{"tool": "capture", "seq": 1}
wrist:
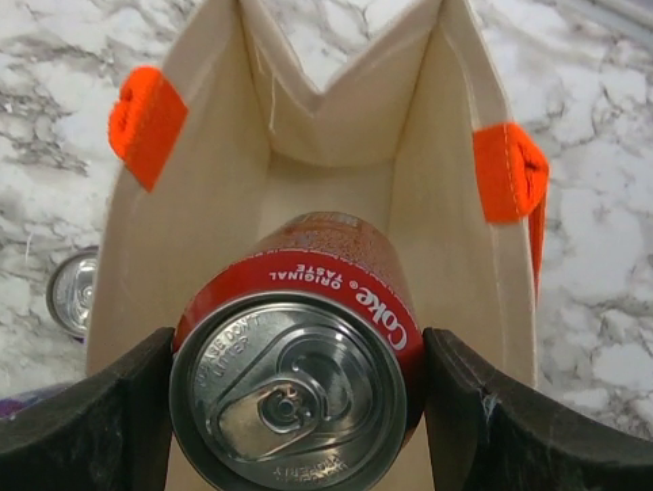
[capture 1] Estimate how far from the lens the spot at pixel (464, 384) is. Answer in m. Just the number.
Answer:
0.100
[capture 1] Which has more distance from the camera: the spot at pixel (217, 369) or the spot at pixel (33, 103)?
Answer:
spot at pixel (33, 103)
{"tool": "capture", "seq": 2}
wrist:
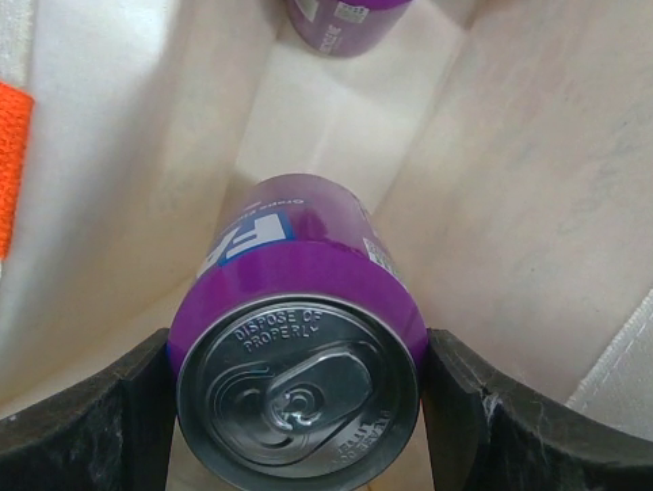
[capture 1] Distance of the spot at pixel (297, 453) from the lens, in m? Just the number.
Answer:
0.118
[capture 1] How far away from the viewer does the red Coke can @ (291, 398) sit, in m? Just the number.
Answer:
0.115
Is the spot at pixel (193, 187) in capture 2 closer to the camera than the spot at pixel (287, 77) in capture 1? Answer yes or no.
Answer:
no
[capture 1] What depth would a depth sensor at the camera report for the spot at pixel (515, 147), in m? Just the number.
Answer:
0.201
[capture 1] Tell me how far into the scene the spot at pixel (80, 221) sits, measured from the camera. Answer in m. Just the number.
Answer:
0.448
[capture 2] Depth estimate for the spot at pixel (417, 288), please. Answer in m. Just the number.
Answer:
0.254
